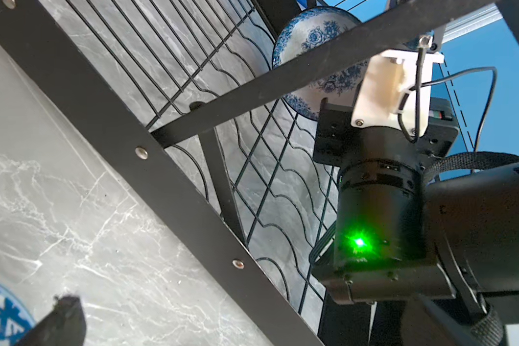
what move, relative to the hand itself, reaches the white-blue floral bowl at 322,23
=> 9.2 cm right, 1.8 cm up and 32.6 cm forward.
